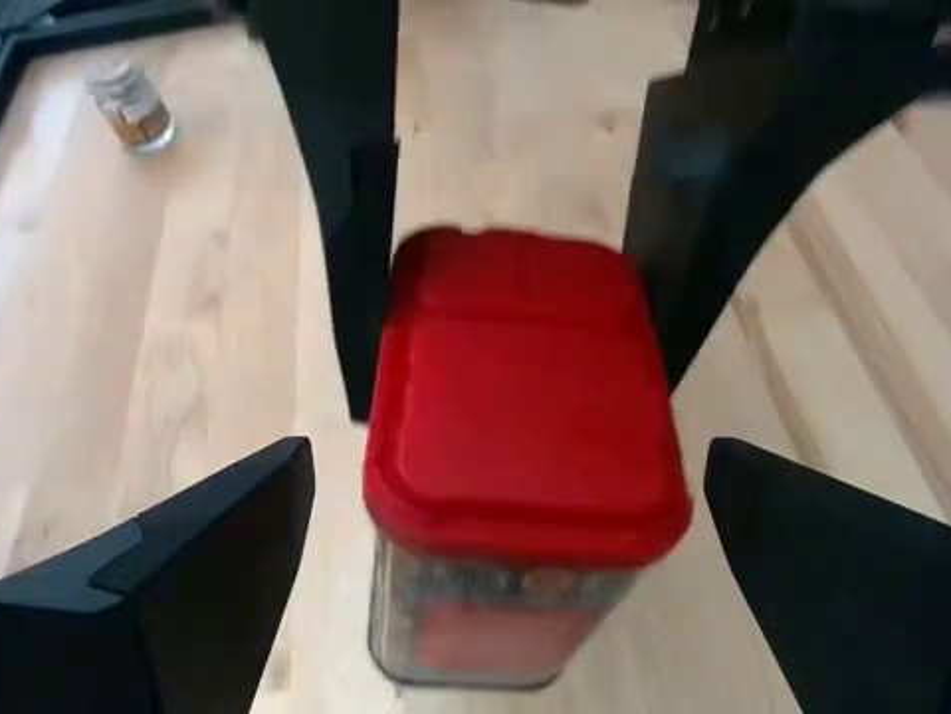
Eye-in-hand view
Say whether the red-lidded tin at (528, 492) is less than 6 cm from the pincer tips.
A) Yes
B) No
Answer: A
